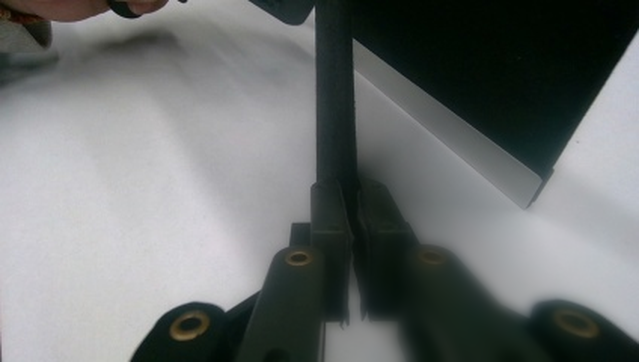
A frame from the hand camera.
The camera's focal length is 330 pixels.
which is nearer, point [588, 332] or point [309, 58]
Point [588, 332], by the look of it.
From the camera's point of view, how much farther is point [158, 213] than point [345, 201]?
Point [158, 213] is farther by 0.062 m.
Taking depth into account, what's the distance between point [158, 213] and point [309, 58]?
Straight line: 0.137 m.
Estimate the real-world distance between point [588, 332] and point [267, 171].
approx 0.138 m
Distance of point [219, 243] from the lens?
0.145 m, roughly.
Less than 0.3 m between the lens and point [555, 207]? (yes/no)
Yes.
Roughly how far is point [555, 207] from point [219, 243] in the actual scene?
Approximately 0.148 m.
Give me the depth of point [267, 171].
Its depth is about 0.167 m.
